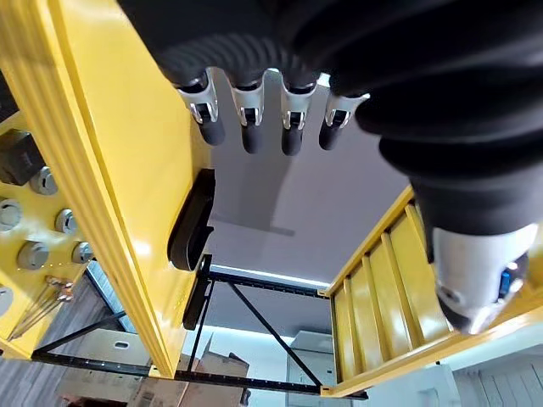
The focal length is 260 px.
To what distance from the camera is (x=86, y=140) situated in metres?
0.214

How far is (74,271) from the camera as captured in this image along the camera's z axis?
1.004m

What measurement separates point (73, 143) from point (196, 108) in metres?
0.157

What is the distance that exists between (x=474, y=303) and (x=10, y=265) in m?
1.014

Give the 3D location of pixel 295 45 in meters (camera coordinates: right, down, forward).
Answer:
(0.004, -0.040, 0.060)

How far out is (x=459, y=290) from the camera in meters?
0.087

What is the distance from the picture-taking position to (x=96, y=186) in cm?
24.7

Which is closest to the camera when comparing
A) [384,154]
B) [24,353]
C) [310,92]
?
[384,154]

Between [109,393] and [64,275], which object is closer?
[64,275]

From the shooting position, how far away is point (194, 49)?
0.244ft

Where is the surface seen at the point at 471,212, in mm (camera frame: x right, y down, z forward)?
(46, -2, 64)

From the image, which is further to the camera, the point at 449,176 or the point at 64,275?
the point at 64,275

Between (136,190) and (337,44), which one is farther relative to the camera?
(136,190)

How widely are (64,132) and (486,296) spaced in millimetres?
282

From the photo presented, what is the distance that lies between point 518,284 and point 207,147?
64.9cm

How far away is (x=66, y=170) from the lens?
24.2cm

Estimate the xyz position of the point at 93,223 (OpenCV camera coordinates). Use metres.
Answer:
(-0.202, 0.002, 0.292)

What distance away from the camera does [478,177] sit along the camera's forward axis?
0.183ft

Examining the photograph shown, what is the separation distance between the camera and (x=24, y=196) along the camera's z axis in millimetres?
713

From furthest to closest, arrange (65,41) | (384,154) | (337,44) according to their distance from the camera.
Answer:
(65,41), (384,154), (337,44)

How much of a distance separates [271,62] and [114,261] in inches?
13.93

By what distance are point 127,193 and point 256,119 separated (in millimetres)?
200

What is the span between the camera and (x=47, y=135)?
0.716 feet
